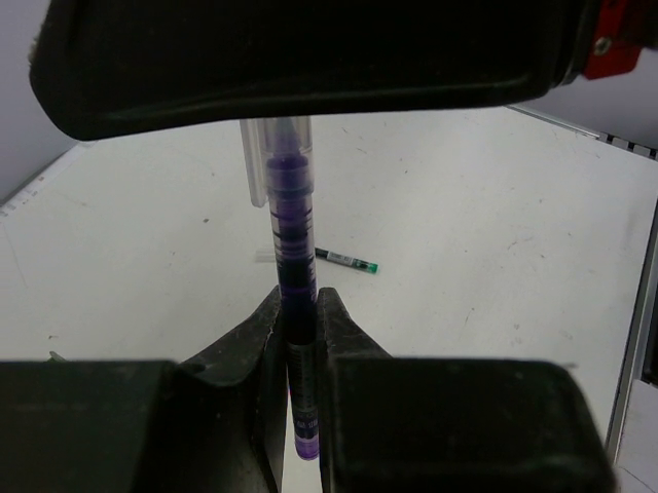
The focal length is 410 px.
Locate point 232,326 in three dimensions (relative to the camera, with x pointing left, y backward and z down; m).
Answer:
(0.094, -0.432, 0.081)

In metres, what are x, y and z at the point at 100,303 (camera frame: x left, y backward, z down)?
(0.245, -0.444, 0.059)

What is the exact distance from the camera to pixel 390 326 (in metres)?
0.433

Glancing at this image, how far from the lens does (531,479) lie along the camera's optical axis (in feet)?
0.095

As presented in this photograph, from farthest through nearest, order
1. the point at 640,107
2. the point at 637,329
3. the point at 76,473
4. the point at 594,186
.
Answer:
the point at 640,107 > the point at 594,186 > the point at 637,329 > the point at 76,473

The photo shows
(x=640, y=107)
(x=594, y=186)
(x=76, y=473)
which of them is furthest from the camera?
(x=640, y=107)

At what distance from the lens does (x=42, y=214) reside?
50.4 centimetres

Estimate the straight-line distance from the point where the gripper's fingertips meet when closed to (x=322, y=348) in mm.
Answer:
61

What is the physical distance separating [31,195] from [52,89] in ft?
1.880

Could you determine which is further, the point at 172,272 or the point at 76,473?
the point at 172,272

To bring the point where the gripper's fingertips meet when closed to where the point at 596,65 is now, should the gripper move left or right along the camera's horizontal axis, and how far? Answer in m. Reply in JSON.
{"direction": "right", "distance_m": 0.043}

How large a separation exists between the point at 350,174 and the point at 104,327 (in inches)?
13.56

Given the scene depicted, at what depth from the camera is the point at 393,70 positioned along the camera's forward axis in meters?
0.064

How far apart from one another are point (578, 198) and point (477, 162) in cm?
13.4

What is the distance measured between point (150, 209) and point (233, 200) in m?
0.105

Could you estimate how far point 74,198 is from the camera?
0.516 meters

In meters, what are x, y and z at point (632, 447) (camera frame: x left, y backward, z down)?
(-0.291, -0.374, 0.184)

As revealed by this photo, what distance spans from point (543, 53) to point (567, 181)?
1.853 ft

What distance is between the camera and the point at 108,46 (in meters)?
0.064

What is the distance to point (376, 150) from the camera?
558 mm

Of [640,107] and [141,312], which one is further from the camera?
[640,107]

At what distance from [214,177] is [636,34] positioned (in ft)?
1.704

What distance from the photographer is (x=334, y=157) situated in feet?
1.807

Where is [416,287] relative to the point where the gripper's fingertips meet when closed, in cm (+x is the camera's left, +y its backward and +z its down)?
(-11.3, -30.6, 2.5)

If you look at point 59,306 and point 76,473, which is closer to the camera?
point 76,473

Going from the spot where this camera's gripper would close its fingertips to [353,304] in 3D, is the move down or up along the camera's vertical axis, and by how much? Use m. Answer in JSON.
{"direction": "down", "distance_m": 0.043}

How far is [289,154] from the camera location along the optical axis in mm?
88
